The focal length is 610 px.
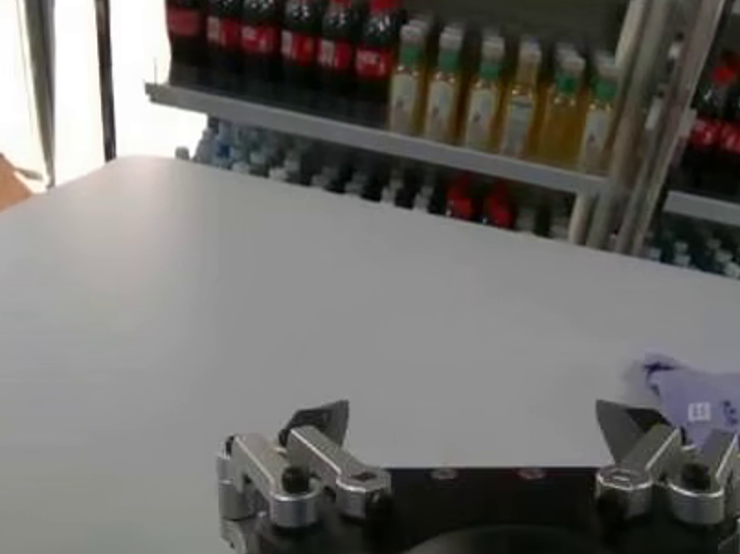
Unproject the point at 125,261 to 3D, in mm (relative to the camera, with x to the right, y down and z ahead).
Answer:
(-184, -12, 486)

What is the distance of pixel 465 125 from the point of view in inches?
44.43

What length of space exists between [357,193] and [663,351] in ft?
2.871

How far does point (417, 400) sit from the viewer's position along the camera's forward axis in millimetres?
390

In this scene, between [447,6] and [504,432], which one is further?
[447,6]

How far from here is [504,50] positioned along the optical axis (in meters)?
1.058

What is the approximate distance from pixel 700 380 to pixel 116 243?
457mm

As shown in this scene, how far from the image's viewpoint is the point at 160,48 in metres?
1.205

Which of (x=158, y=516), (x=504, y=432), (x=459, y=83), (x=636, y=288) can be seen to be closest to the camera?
(x=158, y=516)

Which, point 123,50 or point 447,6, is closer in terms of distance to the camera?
point 447,6

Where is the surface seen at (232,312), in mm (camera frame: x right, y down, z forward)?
(-97, 25, 447)

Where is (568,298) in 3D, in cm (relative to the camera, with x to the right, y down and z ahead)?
(17.8, 1.9, 52.4)

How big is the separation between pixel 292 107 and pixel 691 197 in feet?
2.538

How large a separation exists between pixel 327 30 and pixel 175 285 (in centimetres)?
77.2

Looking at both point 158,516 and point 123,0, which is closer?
point 158,516

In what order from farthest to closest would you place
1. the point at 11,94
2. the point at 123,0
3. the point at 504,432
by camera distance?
the point at 11,94, the point at 123,0, the point at 504,432

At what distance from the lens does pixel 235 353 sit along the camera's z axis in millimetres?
408

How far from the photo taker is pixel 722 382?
0.393m

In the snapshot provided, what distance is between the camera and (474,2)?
131.0 centimetres

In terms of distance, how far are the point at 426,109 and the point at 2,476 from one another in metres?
0.963

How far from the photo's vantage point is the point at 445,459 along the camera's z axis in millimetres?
350

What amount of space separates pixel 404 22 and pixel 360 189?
0.345 m

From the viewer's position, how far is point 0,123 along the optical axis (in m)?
2.057
